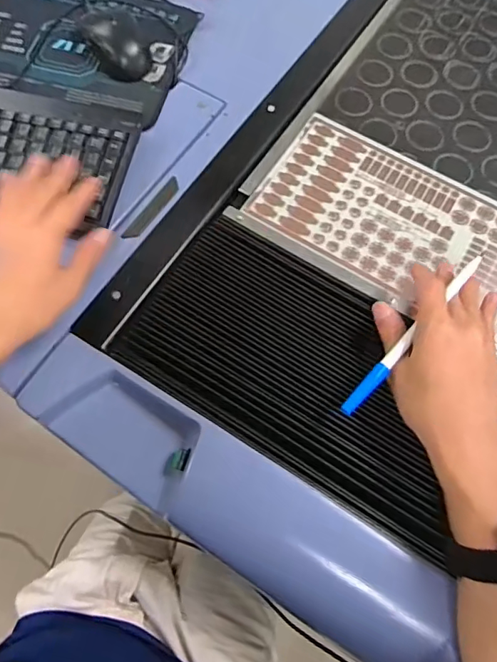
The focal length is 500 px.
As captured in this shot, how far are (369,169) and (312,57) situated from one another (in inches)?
6.78

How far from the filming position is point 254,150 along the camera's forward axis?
0.53m

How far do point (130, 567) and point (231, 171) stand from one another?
444 mm

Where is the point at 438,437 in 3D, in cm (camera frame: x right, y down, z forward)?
(13.3, 7.5, 35.6)

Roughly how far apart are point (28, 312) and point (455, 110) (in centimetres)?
50.5

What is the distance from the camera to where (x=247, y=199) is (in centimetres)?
50.7

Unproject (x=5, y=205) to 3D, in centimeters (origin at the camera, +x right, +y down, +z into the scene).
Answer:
(-19.7, -10.2, 39.7)

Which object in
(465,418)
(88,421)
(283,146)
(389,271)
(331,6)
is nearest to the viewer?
(465,418)

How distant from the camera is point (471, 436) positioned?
0.34 meters

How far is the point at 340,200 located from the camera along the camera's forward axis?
0.51m

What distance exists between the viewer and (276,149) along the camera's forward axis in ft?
1.74

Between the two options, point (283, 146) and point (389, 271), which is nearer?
point (389, 271)

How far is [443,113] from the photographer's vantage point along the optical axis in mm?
569

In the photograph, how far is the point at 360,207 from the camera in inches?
20.11

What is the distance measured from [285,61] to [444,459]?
47.9cm

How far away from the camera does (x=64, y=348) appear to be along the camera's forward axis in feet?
1.42

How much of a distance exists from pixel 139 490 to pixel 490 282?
0.38 metres

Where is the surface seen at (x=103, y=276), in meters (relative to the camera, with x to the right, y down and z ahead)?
(-0.136, -0.051, 0.460)

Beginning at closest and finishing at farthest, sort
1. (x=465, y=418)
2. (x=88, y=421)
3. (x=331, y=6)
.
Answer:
(x=465, y=418) < (x=88, y=421) < (x=331, y=6)

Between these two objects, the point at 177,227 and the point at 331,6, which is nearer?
the point at 177,227

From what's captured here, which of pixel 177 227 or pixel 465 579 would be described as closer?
pixel 465 579

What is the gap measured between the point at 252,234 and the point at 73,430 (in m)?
0.25

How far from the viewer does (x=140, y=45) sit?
1.820 feet
